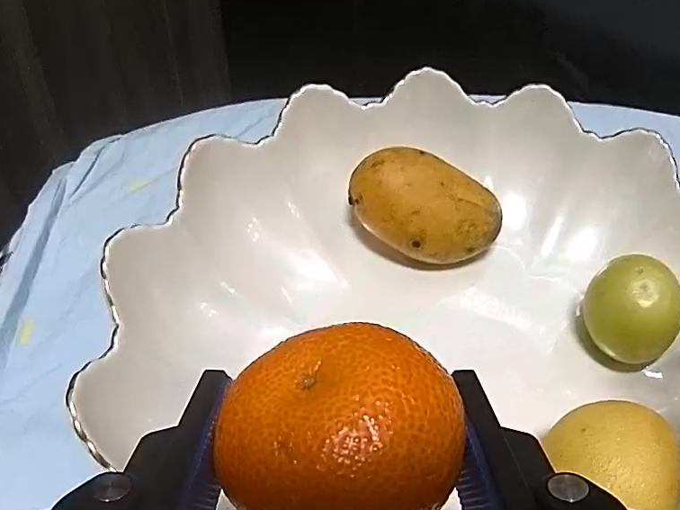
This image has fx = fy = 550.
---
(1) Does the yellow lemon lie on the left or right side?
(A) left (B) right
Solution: B
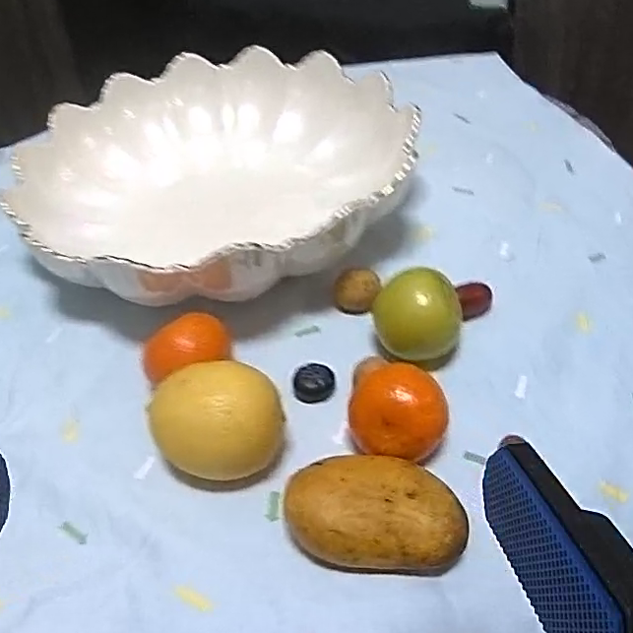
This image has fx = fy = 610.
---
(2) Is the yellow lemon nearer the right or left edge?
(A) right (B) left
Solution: B
